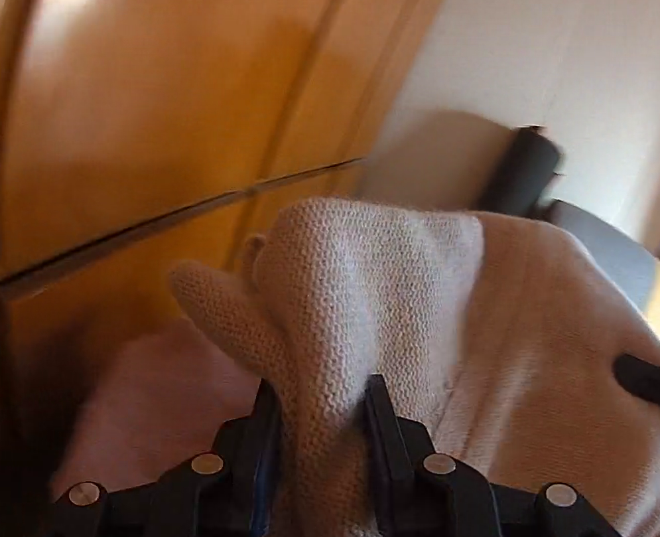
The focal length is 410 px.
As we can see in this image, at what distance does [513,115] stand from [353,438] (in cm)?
122.6

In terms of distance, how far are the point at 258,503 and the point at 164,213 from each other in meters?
0.345

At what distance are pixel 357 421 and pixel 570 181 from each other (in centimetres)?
126.3

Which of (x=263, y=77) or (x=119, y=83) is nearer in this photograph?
(x=119, y=83)

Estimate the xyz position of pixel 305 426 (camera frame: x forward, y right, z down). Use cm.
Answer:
(9.8, -0.6, 4.0)

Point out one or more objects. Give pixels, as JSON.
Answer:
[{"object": "cream knit sweater", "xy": [396, 304]}]

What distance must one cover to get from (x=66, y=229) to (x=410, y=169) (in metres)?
1.102

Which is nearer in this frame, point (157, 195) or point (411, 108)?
point (157, 195)

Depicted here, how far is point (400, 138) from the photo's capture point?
1204mm

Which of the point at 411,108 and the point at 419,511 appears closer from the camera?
the point at 419,511

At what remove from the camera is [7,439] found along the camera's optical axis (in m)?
0.246

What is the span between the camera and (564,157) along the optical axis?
1.069 m

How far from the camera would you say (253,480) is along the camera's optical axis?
0.074 meters

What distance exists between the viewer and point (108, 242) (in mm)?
302

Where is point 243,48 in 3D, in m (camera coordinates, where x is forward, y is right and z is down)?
(0.339, -0.080, -0.207)

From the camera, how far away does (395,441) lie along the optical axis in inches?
3.45

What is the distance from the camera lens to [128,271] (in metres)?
0.346

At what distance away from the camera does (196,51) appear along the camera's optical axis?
0.282 meters
